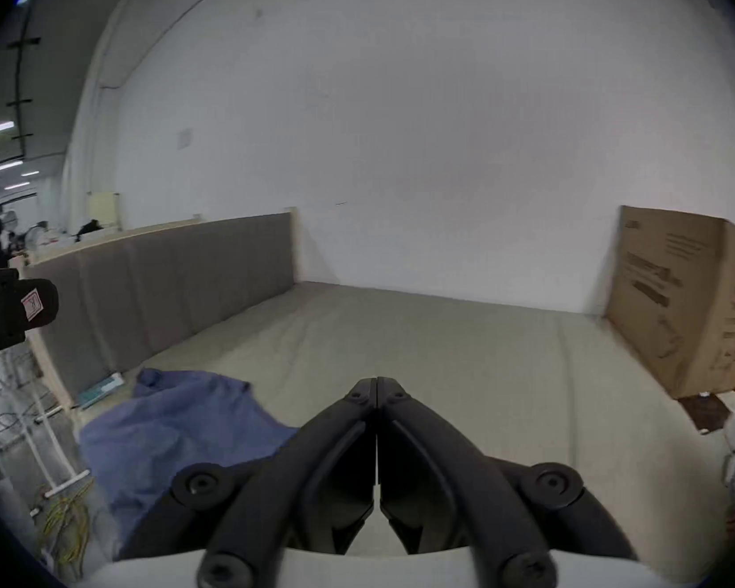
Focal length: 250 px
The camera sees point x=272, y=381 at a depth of 559 mm.
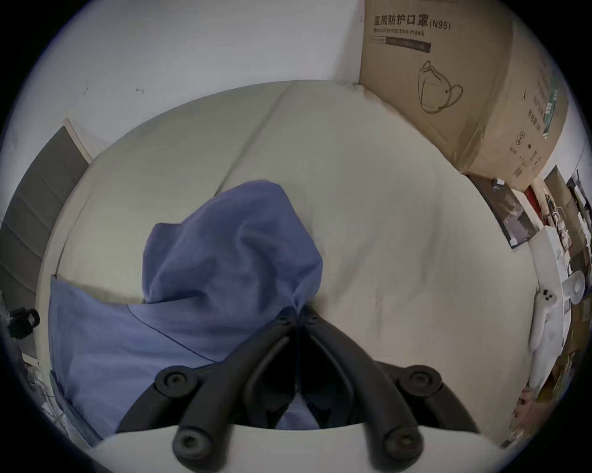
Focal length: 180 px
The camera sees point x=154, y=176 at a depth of 222 mm.
